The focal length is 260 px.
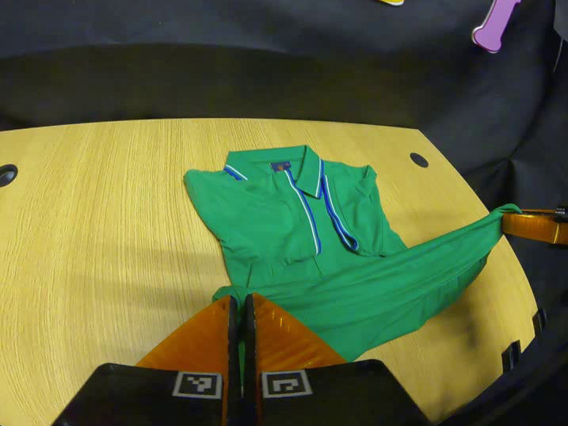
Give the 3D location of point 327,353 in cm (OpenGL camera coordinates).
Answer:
(2.0, -6.7, -9.1)

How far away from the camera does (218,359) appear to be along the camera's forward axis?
8.1cm

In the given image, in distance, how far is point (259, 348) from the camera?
9.4cm

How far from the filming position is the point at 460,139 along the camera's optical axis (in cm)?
56.2

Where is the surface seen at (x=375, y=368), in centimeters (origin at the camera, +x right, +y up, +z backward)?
(3.4, -6.3, -7.0)

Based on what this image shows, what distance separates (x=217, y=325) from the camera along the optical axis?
10.6cm

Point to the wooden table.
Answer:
[63, 241]

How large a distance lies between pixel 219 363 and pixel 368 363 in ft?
0.183

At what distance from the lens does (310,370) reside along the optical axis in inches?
2.83

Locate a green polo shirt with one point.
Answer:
[293,225]

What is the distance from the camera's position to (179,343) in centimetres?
8.9

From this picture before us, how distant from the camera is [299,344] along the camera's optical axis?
97 millimetres

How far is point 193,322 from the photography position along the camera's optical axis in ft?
0.349
